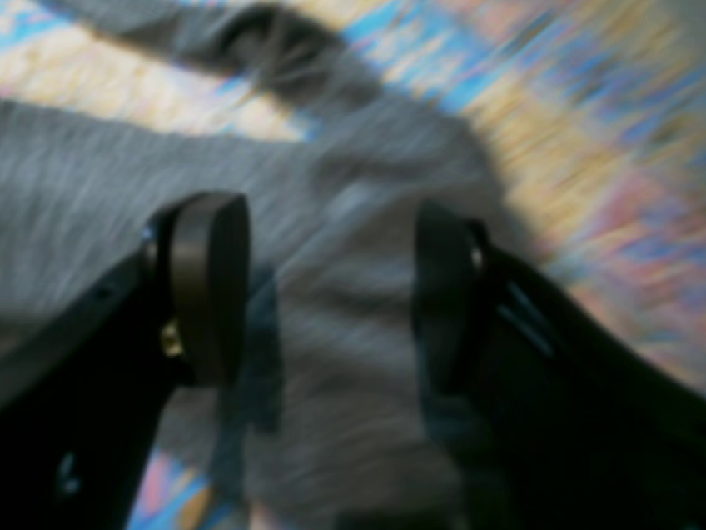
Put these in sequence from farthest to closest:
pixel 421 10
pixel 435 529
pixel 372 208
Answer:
pixel 421 10, pixel 372 208, pixel 435 529

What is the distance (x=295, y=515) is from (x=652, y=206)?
0.228m

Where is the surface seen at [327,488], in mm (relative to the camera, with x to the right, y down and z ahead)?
(-9, 75, 153)

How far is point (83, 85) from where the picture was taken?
0.207m

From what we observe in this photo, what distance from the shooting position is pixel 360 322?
175mm

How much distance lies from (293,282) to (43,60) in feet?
0.547

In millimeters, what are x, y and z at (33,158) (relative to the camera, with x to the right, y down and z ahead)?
(-135, -45, 184)

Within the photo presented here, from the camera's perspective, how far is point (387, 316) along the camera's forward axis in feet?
0.586

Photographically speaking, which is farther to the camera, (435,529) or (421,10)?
(421,10)

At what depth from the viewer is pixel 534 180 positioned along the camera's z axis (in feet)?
0.778

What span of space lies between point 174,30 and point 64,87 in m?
0.065

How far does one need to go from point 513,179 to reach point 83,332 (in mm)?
213

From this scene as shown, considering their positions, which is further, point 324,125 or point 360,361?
point 324,125

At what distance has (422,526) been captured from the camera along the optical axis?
0.148m

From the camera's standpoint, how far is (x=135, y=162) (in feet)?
0.634

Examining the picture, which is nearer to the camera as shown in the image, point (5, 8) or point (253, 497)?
point (253, 497)

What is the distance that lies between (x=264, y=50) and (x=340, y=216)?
110mm

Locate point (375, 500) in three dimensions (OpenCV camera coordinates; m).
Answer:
(0.007, 0.078, 0.154)

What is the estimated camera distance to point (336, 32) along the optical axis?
25.6 centimetres

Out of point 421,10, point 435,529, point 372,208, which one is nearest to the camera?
point 435,529

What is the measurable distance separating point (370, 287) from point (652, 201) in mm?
169

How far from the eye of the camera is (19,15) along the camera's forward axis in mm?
216

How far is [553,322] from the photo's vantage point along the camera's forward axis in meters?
0.075
